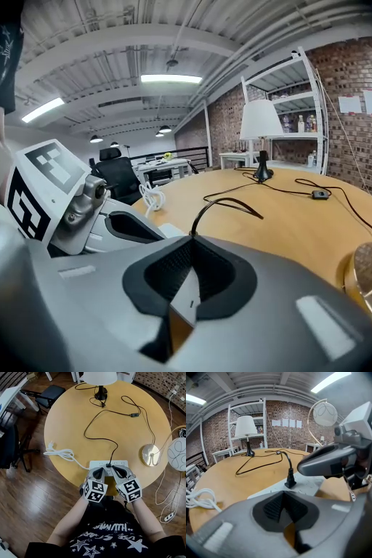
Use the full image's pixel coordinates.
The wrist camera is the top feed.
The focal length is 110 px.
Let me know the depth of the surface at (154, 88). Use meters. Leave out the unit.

2.06

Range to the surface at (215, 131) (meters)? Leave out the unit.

2.79

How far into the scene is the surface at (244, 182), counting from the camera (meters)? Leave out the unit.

0.43

